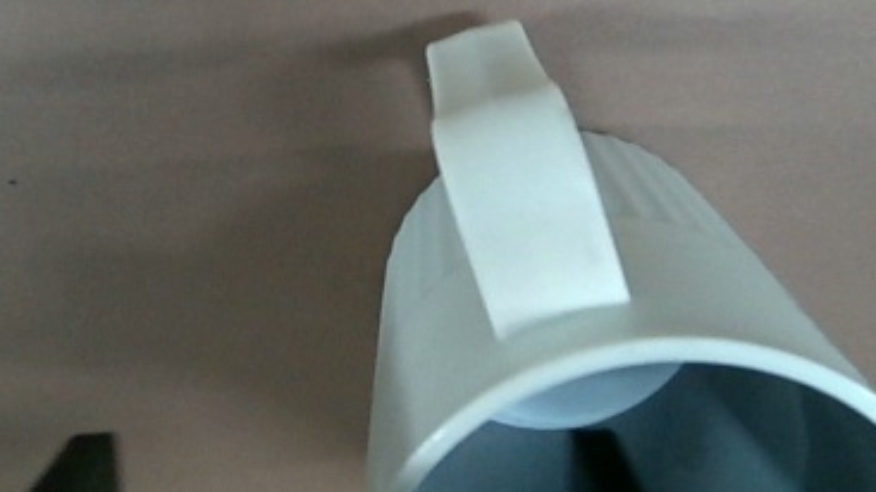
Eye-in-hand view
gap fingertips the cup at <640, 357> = 6.7 cm
